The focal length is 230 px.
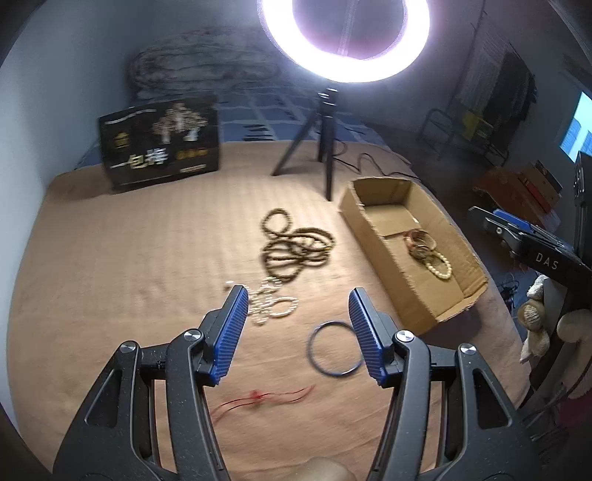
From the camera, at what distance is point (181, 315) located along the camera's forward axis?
23.5 centimetres

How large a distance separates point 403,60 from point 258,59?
2.636ft

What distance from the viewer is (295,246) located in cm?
33.0

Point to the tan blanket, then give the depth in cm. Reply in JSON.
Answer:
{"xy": [111, 259], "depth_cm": 25.4}

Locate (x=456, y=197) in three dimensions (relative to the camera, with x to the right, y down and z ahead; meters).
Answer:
(1.064, -0.243, 1.232)

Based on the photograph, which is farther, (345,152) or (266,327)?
(345,152)

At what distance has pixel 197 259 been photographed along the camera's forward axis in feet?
0.95

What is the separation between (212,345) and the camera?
0.07 metres

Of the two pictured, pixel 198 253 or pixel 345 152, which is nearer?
pixel 198 253

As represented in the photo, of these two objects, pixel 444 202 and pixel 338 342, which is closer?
pixel 338 342

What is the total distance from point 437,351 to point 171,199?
0.41 m

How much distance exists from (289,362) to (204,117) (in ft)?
1.31

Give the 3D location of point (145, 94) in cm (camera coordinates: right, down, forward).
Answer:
(-67.7, -62.2, 71.1)

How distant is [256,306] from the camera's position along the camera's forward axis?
0.864 ft

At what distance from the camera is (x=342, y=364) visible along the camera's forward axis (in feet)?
0.75

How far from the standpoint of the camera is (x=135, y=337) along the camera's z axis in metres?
0.20

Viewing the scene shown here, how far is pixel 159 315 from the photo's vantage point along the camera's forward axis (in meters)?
0.23

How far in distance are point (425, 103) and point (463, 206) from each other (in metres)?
1.10
